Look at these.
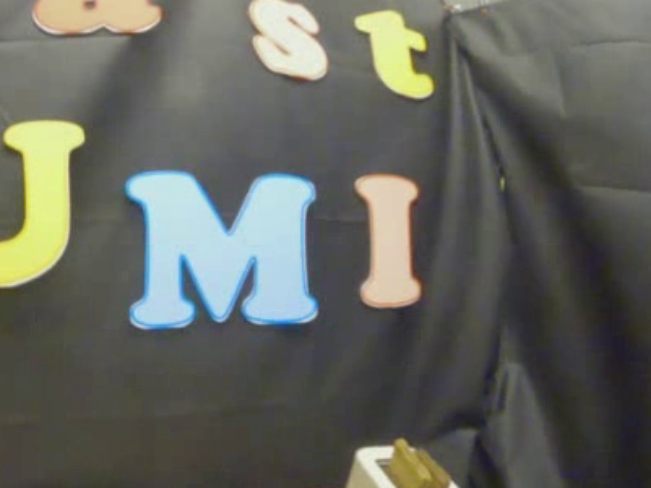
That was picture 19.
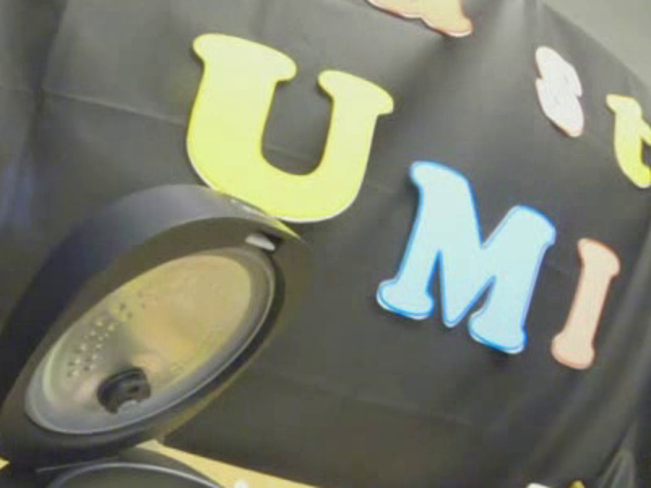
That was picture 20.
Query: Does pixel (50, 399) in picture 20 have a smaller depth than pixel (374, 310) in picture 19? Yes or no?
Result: yes
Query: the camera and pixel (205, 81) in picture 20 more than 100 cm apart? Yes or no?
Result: no
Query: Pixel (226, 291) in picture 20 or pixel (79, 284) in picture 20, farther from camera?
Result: pixel (226, 291) in picture 20
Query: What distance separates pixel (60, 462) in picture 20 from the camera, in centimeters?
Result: around 33.1 cm
